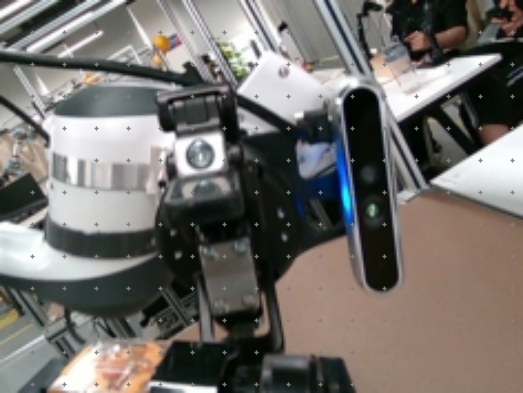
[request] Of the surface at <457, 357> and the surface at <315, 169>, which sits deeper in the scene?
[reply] The surface at <457, 357>.
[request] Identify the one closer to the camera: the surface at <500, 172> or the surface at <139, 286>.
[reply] The surface at <139, 286>.
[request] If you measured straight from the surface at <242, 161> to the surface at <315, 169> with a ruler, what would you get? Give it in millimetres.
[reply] Approx. 58 millimeters.
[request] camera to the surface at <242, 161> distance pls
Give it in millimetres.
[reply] Approx. 229 millimeters.
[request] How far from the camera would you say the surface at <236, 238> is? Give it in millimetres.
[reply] Approx. 232 millimeters.
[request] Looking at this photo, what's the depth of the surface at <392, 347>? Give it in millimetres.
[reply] Approx. 822 millimeters.
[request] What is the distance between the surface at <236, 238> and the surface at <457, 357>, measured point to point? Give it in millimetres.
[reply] Approx. 608 millimeters.
